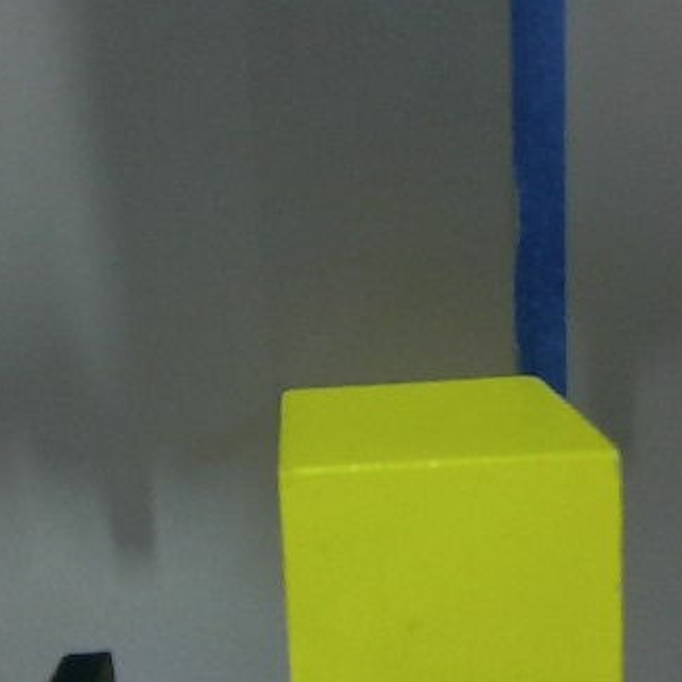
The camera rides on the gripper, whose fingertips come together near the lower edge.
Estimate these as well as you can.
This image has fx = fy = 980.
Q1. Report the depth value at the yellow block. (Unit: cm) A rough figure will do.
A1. Around 14 cm.

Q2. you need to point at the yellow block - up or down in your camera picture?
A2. Up.

